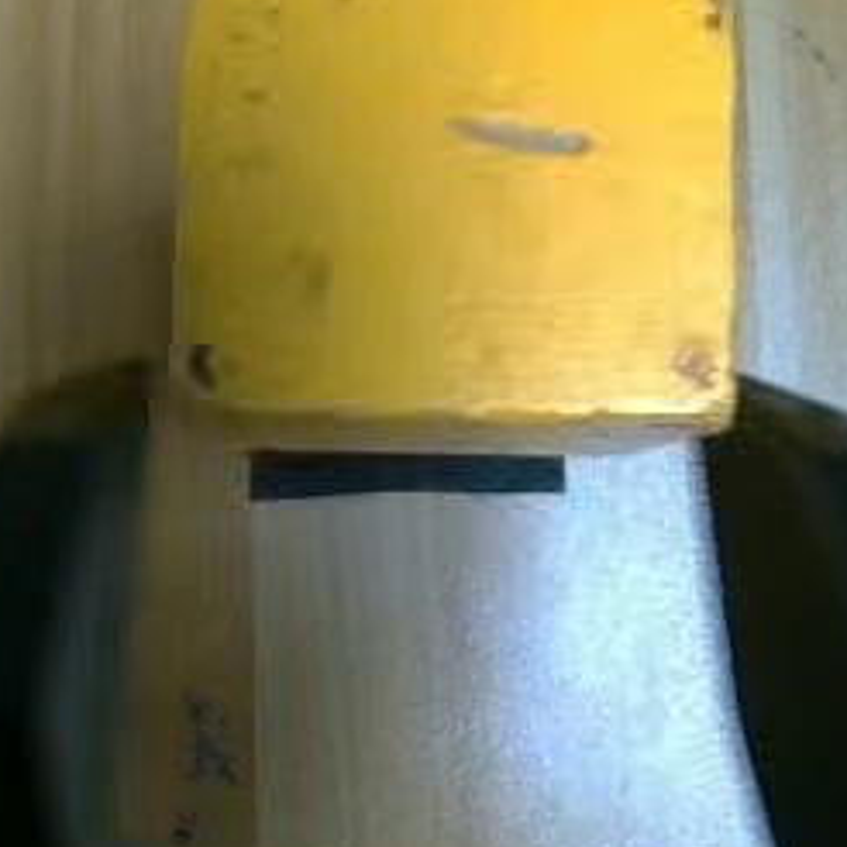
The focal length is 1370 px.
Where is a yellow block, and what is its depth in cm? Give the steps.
Location: (459, 105)
Edges: (184, 173), (731, 173)
Size in pixels = 731 - 184 = 547 px
True size ≈ 4.1 cm
Depth = focal length * true size / size in pixels = 1370 * 4.1 / 547 = 10.3 cm
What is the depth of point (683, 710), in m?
0.205
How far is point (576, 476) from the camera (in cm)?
21.0
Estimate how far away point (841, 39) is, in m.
0.217
